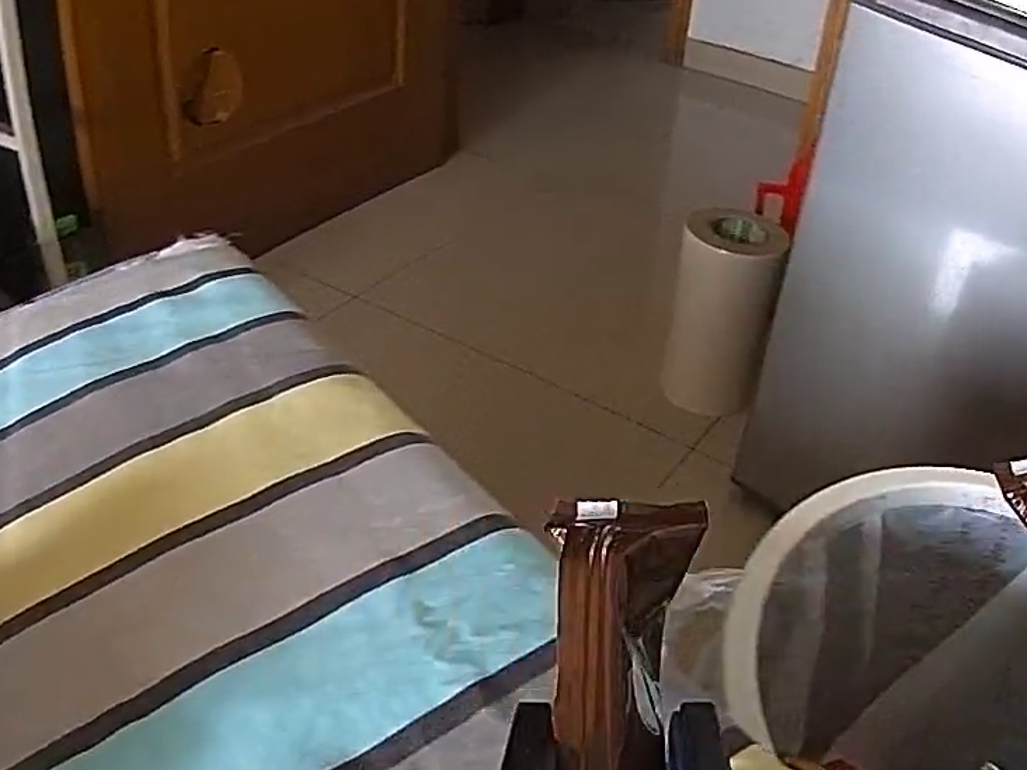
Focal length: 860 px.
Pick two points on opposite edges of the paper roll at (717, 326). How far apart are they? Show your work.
Real size ≈ 27.1 cm
Edges: (700, 415), (741, 211)
Size in pixels = √((741 − 700)² + (415 − 211)²) = 208 px
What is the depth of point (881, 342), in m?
0.78
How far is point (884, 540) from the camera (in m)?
0.39
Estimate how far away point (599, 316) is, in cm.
130.0
